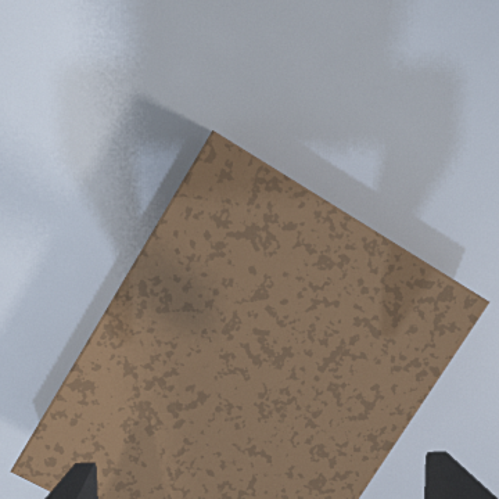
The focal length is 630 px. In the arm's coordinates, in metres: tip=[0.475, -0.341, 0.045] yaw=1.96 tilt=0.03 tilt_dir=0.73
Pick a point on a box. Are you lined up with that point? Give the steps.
Box: pixel (252, 348)
Where the gripper would land: (252, 383)
Error right in the image: about 0.000 m
Error up in the image: about 0.011 m
Image right, in the arm's axes = (cos(yaw), sin(yaw)) = (cos(1.96), sin(1.96)) = (-0.379, 0.925)
Image up, in the arm's axes = (-sin(yaw), cos(yaw)) = (-0.925, -0.379)
Move = error right * image right + error up * image up = 0.000 * (-0.379, 0.925) + 0.011 * (-0.925, -0.379) = (-0.010, -0.004) m
New position = tip + move = (0.475, -0.341) + (-0.010, -0.004) = (0.465, -0.345) m
Distance to move = sqrt((-0.010)^2 + (-0.004)^2) = 0.011 m
Lined up (within 0.02 m)? 0.011 < 0.02, so yes
